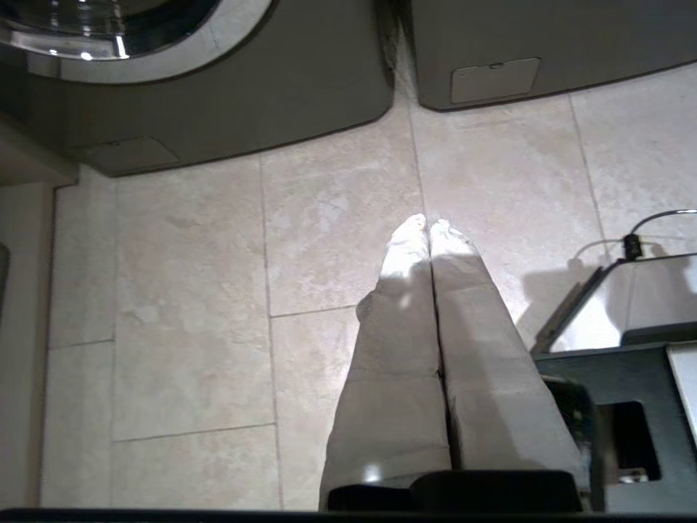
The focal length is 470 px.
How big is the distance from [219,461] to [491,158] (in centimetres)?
82.6

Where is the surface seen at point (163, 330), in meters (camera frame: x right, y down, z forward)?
(-0.395, 0.147, 1.037)

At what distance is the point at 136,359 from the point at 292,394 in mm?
356

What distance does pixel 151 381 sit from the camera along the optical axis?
3.347ft

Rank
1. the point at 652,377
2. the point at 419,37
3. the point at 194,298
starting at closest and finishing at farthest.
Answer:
the point at 652,377, the point at 419,37, the point at 194,298

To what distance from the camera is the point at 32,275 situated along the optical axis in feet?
3.568

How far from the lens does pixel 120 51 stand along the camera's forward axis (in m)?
0.671

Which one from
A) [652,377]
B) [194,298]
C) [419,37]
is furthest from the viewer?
[194,298]

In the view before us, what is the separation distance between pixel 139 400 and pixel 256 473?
0.977 feet

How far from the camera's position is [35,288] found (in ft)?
3.545

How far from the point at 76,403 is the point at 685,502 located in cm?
110.5

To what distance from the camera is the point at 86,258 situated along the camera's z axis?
111.1cm

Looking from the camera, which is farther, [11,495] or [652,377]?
[11,495]

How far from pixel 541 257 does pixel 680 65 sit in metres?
0.505

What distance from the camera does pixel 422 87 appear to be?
3.067 feet

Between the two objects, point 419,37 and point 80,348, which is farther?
point 80,348

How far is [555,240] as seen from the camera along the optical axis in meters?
0.901

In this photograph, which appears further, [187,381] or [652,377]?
[187,381]

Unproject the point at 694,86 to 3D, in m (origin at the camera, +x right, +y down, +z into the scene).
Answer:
(0.710, -0.360, 0.917)

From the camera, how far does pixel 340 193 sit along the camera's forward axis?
101.1 centimetres

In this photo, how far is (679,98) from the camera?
917mm

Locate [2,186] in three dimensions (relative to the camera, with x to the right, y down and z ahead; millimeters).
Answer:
(-789, -171, 1132)

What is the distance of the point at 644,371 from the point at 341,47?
64.5 cm
